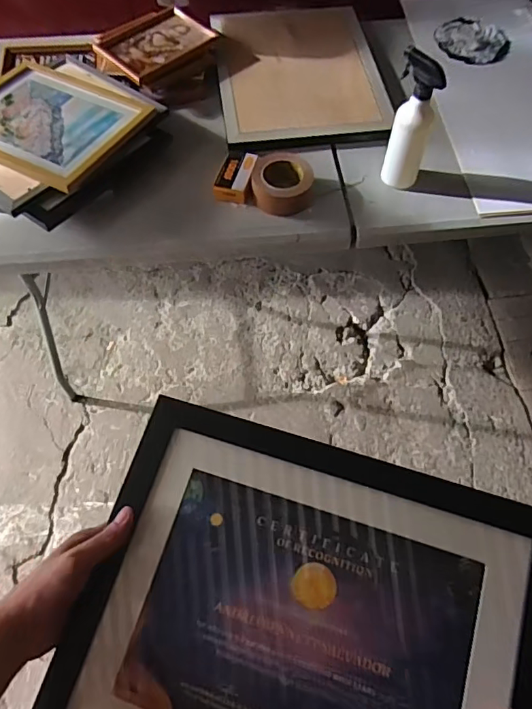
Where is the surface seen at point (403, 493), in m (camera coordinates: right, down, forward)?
(0.121, 0.123, 0.452)

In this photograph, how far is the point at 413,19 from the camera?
1.28 m

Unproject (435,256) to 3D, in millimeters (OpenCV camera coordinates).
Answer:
(598, -346, 1804)

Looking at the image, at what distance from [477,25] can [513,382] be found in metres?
1.01

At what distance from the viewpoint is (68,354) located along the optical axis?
163.5cm

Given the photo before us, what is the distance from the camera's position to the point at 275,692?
1.349 feet

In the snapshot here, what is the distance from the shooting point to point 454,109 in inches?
47.81

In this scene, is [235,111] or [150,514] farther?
[235,111]

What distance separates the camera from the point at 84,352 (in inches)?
64.60

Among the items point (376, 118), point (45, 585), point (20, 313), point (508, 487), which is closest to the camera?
point (45, 585)

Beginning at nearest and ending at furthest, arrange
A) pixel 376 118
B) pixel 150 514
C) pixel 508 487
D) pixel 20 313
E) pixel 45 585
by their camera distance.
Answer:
pixel 45 585 → pixel 150 514 → pixel 376 118 → pixel 508 487 → pixel 20 313

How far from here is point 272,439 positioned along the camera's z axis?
489mm

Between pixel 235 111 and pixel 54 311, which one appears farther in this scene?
pixel 54 311

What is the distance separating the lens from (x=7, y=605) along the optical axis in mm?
398

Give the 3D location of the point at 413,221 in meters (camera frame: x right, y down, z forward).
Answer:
(0.281, -0.253, 0.974)

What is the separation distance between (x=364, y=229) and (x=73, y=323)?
1110 millimetres

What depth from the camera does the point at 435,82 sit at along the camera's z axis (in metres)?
0.84

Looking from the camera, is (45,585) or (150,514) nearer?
(45,585)

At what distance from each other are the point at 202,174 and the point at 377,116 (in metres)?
0.39

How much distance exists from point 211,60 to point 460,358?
1122 millimetres

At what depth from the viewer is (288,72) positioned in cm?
114.4

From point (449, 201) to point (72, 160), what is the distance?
2.359 feet

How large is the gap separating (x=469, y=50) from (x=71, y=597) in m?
1.38
